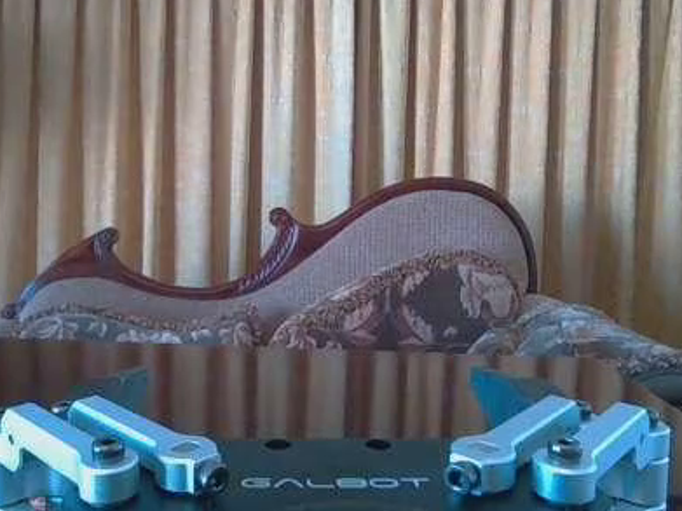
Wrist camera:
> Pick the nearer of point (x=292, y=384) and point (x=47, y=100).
Point (x=292, y=384).
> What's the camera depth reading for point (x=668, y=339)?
Around 2.82 metres.
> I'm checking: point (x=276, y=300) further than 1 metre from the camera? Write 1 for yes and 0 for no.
1
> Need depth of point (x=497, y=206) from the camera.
Around 2.19 metres.
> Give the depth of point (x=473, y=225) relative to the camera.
Around 2.14 metres.
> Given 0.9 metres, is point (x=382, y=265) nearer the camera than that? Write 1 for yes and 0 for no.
0
